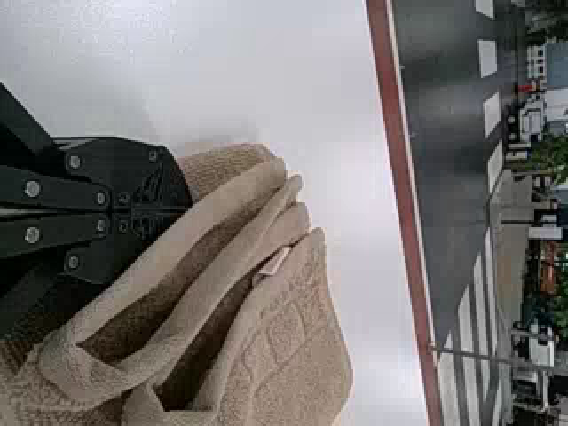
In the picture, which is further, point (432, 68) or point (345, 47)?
point (432, 68)

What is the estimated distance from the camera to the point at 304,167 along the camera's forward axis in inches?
13.06

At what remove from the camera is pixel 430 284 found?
11.204ft

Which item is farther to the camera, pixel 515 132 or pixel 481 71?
pixel 515 132

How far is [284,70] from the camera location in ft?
1.025

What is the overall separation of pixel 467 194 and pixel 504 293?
3396 millimetres

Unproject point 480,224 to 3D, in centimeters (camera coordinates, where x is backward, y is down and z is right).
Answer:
(-528.7, 16.7, 282.4)

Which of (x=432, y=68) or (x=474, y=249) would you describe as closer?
(x=432, y=68)

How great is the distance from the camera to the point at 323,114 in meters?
0.354

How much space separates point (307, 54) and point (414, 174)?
2.962 metres

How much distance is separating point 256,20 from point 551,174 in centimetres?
884.8

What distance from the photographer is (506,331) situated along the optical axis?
6.884 m

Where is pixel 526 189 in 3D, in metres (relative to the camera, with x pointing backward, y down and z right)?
(-8.316, -0.551, 5.566)

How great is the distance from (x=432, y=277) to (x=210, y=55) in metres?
3.594

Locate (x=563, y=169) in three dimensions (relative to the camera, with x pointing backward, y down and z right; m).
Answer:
(-7.169, -0.873, 5.603)

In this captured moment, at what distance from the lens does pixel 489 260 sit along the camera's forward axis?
5757mm

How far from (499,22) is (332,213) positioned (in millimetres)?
8946

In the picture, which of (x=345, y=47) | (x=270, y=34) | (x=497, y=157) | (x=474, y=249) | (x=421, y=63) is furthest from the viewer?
(x=497, y=157)

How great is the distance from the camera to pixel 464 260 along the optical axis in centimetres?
445.1

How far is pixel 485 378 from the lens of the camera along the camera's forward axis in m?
5.432

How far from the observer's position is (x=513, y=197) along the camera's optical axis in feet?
25.718

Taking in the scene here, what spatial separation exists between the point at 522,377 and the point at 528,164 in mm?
4164

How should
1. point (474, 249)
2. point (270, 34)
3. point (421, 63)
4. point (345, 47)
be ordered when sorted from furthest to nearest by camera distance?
point (474, 249) → point (421, 63) → point (345, 47) → point (270, 34)
